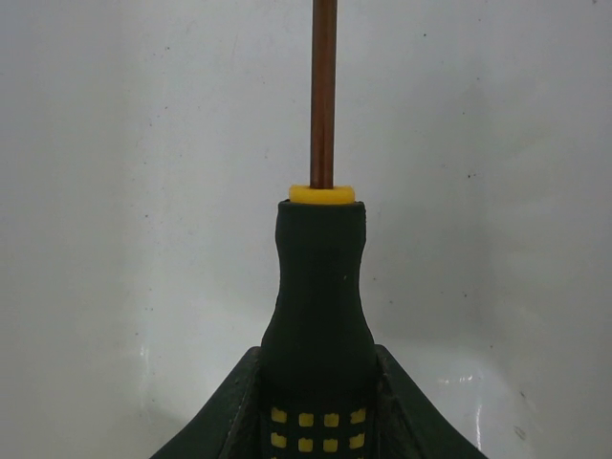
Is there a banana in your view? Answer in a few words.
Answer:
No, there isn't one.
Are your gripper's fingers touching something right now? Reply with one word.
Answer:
Yes
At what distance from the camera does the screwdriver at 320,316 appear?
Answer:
2.8in
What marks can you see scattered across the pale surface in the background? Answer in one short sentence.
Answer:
Small dark specks are scattered across it.
